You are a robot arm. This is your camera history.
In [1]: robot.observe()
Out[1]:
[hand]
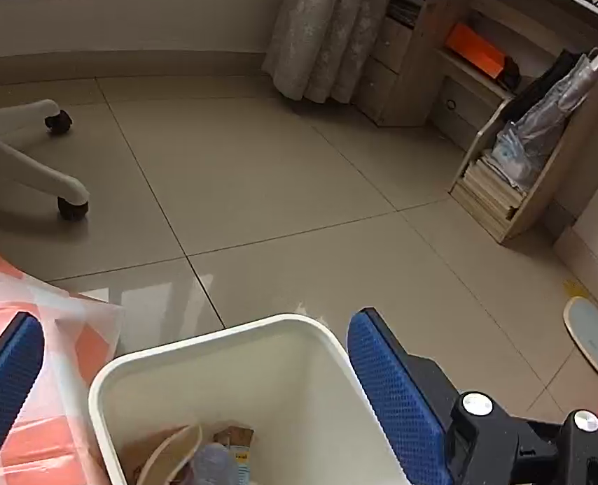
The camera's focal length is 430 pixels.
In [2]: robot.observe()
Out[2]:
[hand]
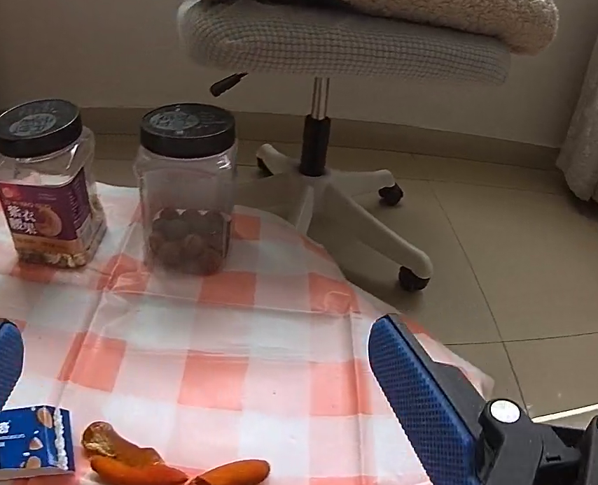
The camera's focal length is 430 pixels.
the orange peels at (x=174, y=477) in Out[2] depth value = 271 mm
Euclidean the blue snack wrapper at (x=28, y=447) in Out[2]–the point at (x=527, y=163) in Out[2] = 1620 mm
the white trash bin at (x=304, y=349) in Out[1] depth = 414 mm
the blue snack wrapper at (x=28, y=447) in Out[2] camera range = 247 mm
